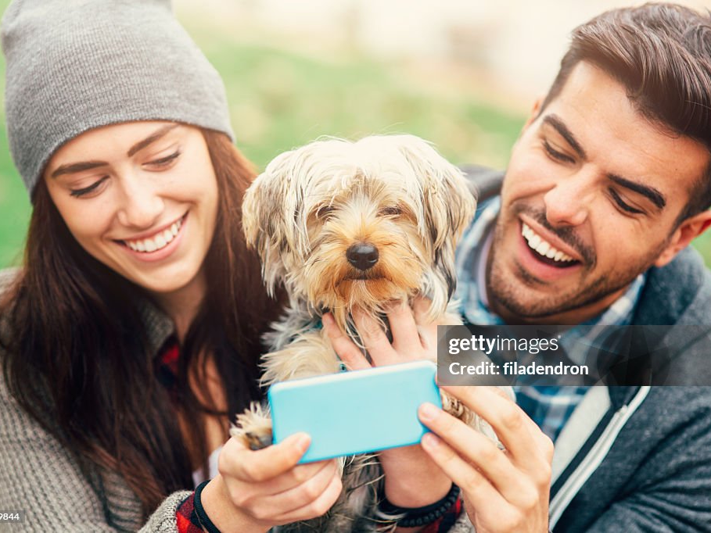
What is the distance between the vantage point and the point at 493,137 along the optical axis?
7.33 meters

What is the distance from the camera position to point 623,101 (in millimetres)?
2609

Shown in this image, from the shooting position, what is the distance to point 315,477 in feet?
6.74

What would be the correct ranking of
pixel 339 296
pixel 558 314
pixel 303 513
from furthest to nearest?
pixel 558 314 > pixel 339 296 > pixel 303 513

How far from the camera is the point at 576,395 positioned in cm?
296

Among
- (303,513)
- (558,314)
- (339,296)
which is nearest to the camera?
(303,513)

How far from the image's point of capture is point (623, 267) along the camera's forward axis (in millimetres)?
2860

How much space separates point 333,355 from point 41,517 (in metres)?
1.40

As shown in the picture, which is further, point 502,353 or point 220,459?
point 502,353

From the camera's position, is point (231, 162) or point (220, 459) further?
point (231, 162)

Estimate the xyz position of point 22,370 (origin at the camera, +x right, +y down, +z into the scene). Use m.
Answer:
(-1.53, 0.48, 2.88)

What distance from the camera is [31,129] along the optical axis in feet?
8.76

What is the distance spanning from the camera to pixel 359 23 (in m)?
9.00

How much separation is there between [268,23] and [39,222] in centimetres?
668

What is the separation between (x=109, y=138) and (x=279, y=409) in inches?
54.7

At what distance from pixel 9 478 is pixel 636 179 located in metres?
2.98

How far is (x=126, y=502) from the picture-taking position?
280 cm

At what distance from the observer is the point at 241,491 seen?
213 cm

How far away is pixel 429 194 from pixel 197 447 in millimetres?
1614

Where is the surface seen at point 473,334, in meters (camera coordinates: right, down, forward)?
(0.53, 0.30, 2.82)

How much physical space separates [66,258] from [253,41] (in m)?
6.26

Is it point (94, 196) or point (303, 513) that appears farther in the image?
point (94, 196)

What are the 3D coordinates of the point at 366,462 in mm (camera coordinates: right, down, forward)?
(49, 873, 2795)
